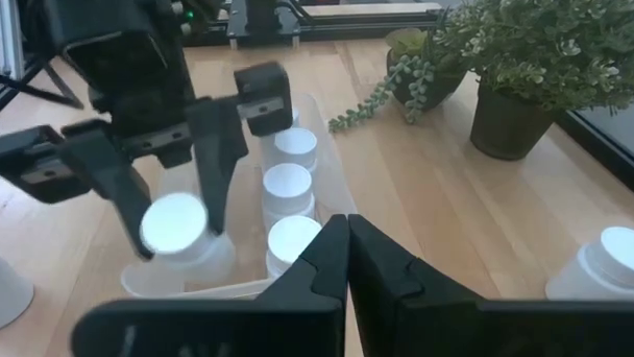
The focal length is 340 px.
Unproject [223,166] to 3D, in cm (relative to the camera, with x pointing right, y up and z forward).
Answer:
(-5.5, 0.7, 20.1)

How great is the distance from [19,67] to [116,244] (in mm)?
396

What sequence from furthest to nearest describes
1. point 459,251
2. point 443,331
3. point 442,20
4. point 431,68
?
point 431,68, point 442,20, point 459,251, point 443,331

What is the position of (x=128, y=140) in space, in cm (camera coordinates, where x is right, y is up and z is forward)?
(-12.0, 2.4, 21.4)

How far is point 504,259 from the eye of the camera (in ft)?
0.93

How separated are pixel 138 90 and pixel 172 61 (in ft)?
0.09

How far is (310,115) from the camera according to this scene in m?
0.44

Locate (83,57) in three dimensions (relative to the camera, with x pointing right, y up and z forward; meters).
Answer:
(-0.120, 0.062, 0.172)

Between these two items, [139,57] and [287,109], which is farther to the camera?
[287,109]

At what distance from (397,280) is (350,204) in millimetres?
259

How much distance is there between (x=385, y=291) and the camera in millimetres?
67

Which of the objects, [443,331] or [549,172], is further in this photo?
[549,172]

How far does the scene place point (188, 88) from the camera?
0.22 m

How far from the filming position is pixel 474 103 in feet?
1.52

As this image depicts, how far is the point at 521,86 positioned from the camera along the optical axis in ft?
0.93

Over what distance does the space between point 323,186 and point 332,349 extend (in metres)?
0.31

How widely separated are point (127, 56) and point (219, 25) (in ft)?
1.53

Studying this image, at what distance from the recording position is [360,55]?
570 millimetres

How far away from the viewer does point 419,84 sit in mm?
392

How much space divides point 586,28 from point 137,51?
0.989 feet

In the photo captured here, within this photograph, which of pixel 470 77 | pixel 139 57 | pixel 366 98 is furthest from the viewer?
pixel 470 77

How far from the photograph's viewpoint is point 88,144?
0.19 m

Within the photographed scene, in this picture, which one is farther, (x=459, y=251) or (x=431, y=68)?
(x=431, y=68)
